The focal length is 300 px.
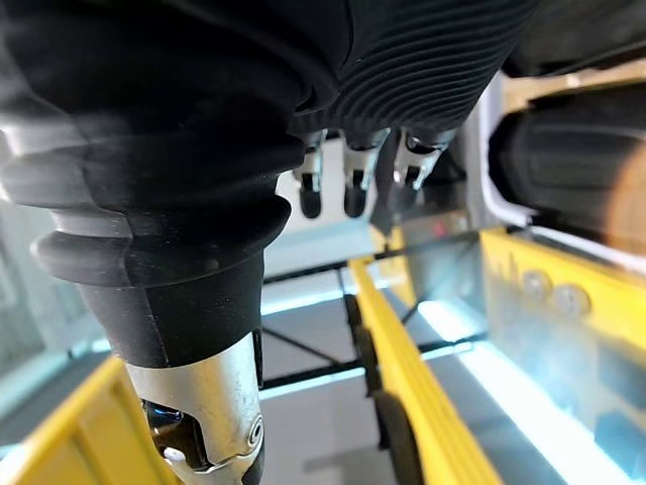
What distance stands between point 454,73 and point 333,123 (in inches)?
1.31

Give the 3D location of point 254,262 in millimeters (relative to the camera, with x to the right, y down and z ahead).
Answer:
(-15, 2, 74)

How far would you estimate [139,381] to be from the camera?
0.254 feet

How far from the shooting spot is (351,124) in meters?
0.090

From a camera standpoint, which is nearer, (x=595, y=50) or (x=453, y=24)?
(x=453, y=24)

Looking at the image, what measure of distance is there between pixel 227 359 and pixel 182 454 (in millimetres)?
30

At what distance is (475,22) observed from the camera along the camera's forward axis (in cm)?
6.5

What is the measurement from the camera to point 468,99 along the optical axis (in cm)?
8.9

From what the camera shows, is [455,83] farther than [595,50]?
No

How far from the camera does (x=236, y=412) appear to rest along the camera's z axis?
0.289 ft

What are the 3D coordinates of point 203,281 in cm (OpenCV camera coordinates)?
(-2.4, 0.6, 6.6)

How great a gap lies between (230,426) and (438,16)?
113 mm

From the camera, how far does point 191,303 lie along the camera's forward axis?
6.7 cm

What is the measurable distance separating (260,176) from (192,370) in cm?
5.0

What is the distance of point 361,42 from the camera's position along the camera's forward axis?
0.203ft

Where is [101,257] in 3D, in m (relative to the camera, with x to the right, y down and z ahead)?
(-0.040, 0.000, 0.057)

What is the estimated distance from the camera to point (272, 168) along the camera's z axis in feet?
0.207

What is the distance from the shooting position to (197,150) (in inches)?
1.98

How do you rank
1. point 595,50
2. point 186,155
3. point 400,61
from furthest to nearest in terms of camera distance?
point 595,50, point 400,61, point 186,155

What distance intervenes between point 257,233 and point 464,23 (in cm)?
6.3

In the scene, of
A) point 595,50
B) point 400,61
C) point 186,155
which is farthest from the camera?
point 595,50

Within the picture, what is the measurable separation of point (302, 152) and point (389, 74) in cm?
2.9
